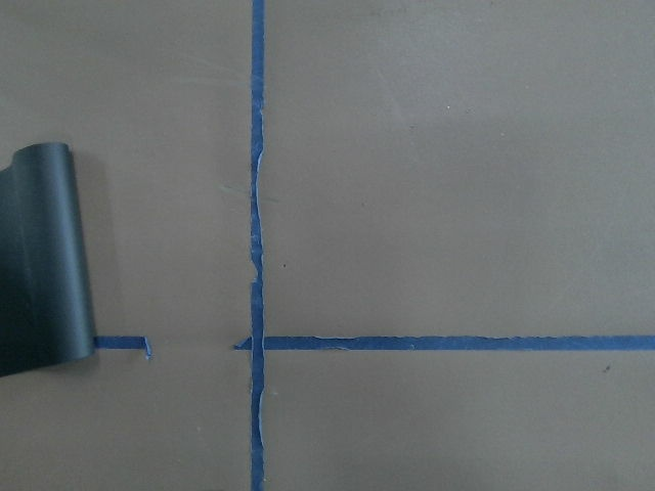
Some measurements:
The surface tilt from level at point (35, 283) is 23 degrees.
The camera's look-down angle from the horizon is 81 degrees.
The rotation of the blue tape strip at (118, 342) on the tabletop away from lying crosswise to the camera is 8 degrees.
